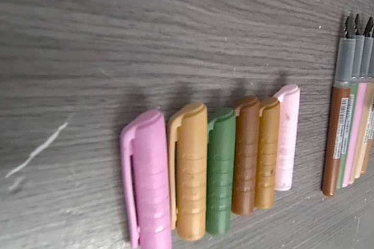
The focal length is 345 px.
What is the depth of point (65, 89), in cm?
11.4
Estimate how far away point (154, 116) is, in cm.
12.9
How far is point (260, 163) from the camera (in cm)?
18.6
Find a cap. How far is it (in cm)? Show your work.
Pixel: (220, 172)
Edges: (218, 234), (222, 106)
Size in pixels = sqrt((222 - 218)**2 + (234 - 106)**2) = 128 px
Real size ~ 5.9 cm
Distance = focal length * real size / size in pixels = 345 * 5.9 / 128 = 15.9 cm
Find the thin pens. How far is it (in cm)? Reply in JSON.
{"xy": [349, 139], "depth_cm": 26.3}
